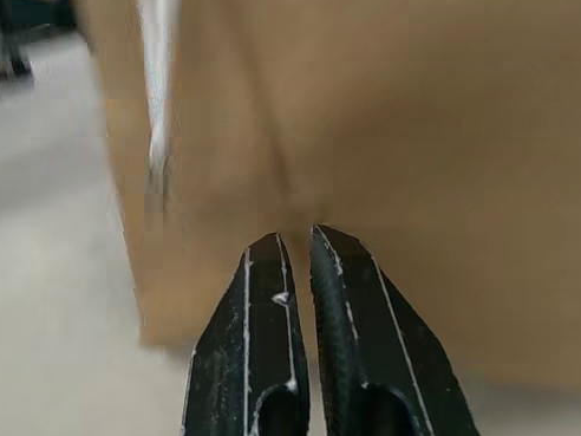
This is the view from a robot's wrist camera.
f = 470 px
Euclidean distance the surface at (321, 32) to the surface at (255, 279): 46 millimetres
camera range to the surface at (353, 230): 97 millimetres
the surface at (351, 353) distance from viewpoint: 64 millimetres
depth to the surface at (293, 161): 97 millimetres
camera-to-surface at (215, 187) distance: 100 millimetres
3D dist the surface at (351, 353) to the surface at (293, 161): 45 millimetres
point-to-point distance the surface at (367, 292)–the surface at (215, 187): 43 millimetres
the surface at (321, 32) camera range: 84 millimetres
